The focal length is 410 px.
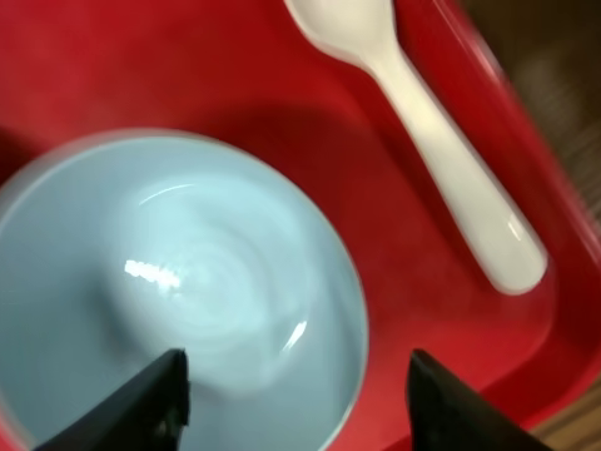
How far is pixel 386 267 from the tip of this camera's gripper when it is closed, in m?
0.073

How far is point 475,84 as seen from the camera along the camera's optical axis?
13.6 cm

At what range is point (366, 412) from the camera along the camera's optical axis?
0.169 m

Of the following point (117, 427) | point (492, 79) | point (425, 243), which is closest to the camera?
point (117, 427)

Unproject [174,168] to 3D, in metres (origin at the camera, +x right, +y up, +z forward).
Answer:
(-0.045, 0.021, 0.147)

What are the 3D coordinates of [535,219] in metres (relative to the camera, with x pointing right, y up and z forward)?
(0.086, 0.002, 0.148)

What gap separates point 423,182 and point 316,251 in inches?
1.89

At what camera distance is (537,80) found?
5.72 inches

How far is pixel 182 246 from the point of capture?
159 mm

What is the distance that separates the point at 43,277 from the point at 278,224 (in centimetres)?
8.6

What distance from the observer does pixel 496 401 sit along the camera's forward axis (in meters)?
0.162

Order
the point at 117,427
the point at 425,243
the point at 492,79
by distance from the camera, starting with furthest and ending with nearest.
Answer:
1. the point at 425,243
2. the point at 492,79
3. the point at 117,427

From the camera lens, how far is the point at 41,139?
0.151 metres

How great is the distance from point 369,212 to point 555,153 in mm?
72

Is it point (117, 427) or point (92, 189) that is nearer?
point (117, 427)

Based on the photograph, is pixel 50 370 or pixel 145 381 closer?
pixel 145 381

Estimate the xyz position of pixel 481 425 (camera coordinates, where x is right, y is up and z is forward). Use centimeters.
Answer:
(2.7, -3.0, 6.0)

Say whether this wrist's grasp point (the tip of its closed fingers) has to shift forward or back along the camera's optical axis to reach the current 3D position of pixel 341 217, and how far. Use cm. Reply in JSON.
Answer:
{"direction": "forward", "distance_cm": 5.9}

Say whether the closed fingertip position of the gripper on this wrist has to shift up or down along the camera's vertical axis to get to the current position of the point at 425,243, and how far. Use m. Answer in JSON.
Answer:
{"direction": "up", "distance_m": 0.027}

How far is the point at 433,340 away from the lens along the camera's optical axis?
0.533 feet

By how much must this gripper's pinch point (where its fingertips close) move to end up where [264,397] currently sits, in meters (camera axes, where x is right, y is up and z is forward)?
(-0.014, -0.036, 0.070)

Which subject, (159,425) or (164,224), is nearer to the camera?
(159,425)

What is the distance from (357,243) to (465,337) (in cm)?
5.9

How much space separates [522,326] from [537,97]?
8.8cm

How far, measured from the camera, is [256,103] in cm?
14.7

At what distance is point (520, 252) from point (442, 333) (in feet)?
0.142

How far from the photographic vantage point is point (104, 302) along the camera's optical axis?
0.162 metres
